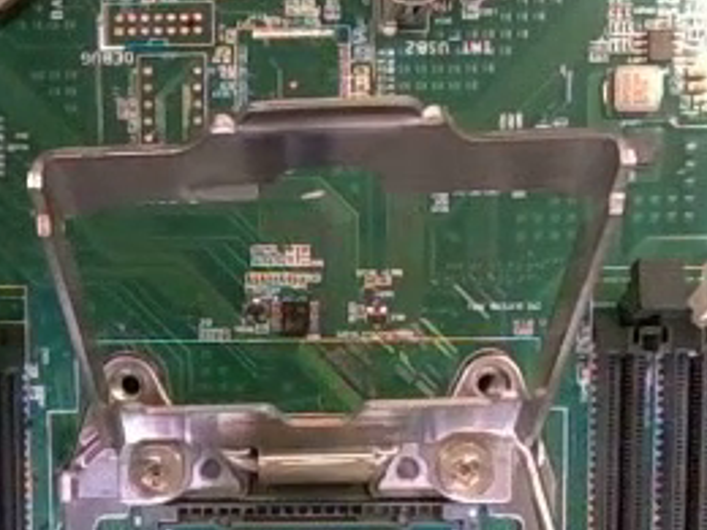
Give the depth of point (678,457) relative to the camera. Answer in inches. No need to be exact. 7 inches.
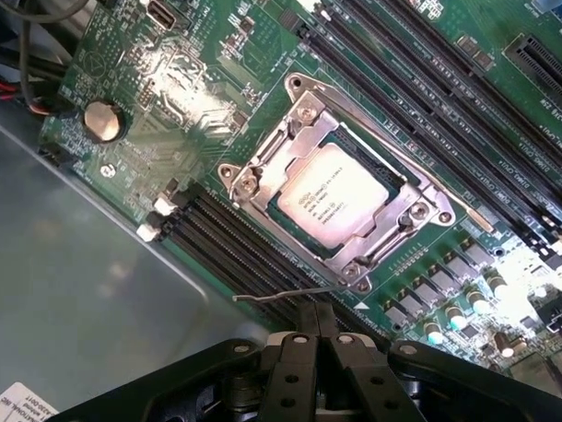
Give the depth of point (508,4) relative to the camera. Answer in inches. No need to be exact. 5 inches.
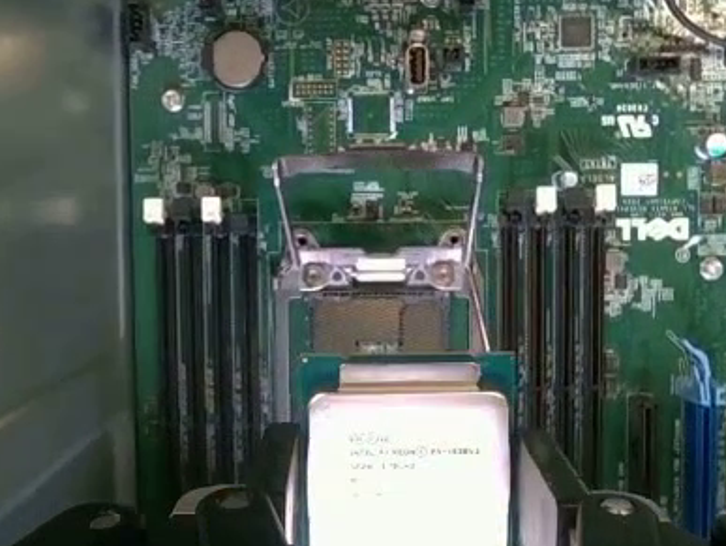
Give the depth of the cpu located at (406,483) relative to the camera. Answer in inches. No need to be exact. 6 inches.
